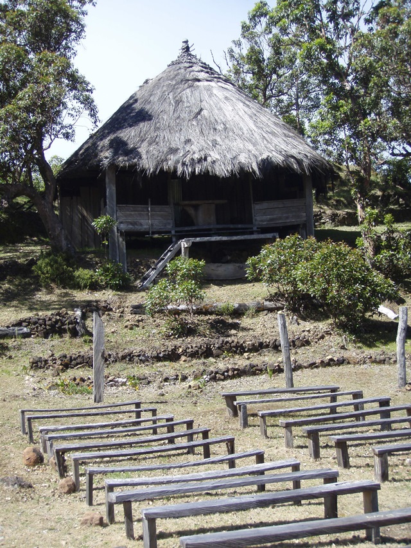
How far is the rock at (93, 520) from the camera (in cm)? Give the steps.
Opposite edges: (80, 519), (103, 520)
Real size: about 18.7 cm
Size in the image = sqrt((103 - 80)^2 + (520 - 519)^2) = 23 px
Focal length: about 600 px
Distance = focal length * real size / size in the image = 600 * 18.7 / 23 = 487.8 cm
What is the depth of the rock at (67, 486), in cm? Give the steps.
Opposite edges: (67, 476), (67, 494)
Real size: about 17.0 cm
Size in the image = 494 - 476 = 18 px
Distance = focal length * real size / size in the image = 600 * 17.0 / 18 = 566.7 cm
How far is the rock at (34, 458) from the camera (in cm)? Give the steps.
Opposite edges: (22, 456), (43, 456)
Real size: about 22.9 cm
Size in the image = 43 - 22 = 21 px
Distance = focal length * real size / size in the image = 600 * 22.9 / 21 = 654.3 cm
